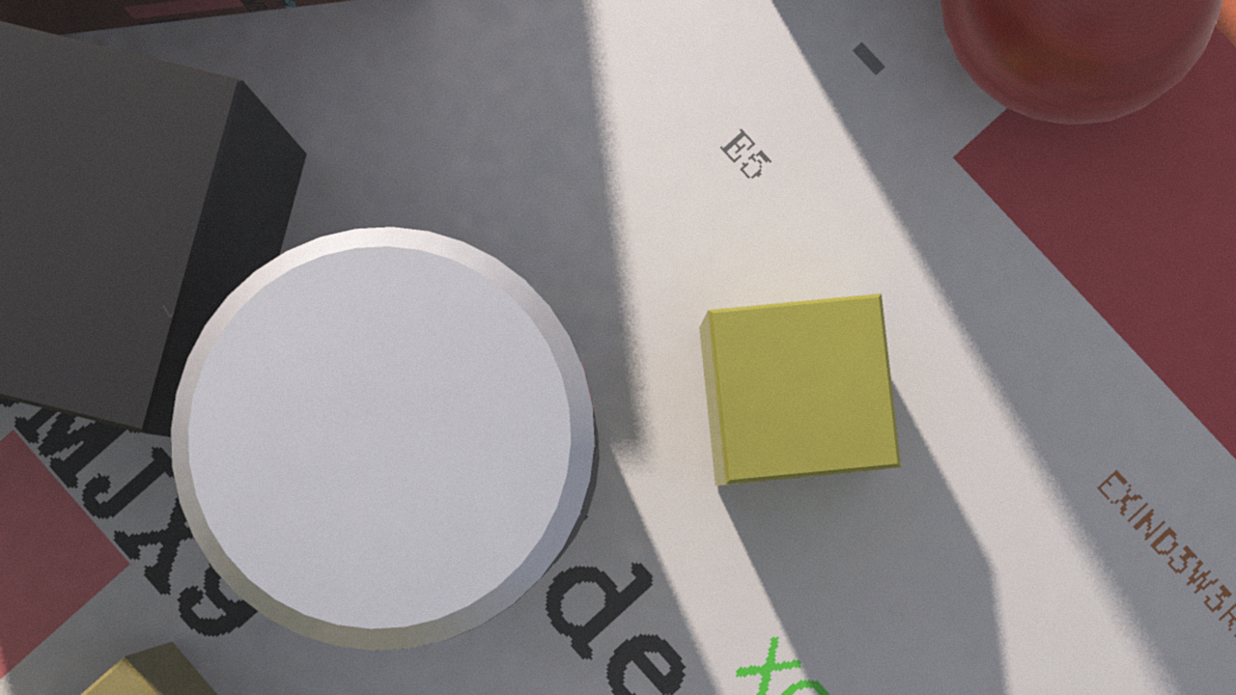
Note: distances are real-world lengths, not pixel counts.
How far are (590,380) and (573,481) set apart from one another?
0.112 meters

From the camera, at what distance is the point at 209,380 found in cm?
28.3

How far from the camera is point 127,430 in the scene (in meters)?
0.392

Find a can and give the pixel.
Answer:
(383, 439)

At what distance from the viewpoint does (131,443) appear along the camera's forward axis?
39.1 centimetres

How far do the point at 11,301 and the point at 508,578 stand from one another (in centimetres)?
12.0

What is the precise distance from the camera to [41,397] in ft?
1.054

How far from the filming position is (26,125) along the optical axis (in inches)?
12.85

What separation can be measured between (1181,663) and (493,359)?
0.657ft

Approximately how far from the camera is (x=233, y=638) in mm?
387

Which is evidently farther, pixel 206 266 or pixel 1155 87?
pixel 1155 87

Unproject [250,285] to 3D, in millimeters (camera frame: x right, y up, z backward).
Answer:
(-64, 11, -286)

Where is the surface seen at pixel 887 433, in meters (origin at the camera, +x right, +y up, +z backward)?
(0.058, -0.019, -0.354)

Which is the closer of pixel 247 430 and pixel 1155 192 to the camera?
pixel 247 430

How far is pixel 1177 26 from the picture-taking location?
35.0 centimetres

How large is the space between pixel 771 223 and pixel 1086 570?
4.41 inches

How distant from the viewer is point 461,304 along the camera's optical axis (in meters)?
0.284

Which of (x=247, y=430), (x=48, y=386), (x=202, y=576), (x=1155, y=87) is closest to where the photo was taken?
(x=247, y=430)
